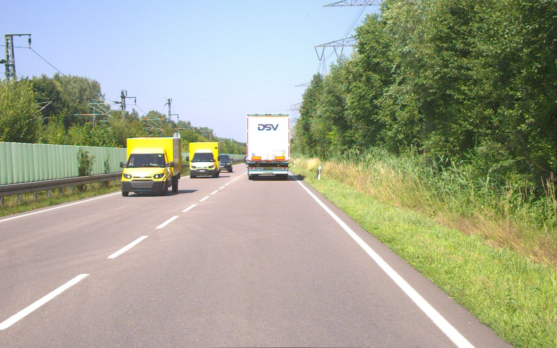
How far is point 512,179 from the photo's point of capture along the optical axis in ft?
86.2

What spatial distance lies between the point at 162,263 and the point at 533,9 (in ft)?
33.6

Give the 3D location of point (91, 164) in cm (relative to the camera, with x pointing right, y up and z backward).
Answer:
(-741, 24, -3982)

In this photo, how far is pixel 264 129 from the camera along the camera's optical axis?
58174 millimetres

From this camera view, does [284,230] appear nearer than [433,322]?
No

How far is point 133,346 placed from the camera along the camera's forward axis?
7931mm

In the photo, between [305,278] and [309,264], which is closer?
[305,278]

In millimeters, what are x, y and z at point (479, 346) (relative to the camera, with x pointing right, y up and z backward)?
(1645, -1415, -8038)

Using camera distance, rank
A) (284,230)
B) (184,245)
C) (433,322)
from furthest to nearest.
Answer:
(284,230), (184,245), (433,322)

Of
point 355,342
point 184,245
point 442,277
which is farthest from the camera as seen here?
point 184,245

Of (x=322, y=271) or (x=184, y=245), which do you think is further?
(x=184, y=245)

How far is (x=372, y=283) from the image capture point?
466 inches

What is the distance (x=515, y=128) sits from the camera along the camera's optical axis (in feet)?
82.6

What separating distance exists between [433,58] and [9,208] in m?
15.3

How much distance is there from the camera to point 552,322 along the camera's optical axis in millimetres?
8370

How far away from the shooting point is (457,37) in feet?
102

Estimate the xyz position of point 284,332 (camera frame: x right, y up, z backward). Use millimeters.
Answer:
(65, -1401, -8640)

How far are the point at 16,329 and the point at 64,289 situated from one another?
251cm

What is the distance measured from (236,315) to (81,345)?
6.13ft

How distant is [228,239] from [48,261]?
4.40m

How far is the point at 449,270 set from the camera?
12.4 meters

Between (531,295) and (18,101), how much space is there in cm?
3249

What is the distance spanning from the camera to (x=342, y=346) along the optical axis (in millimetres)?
7896
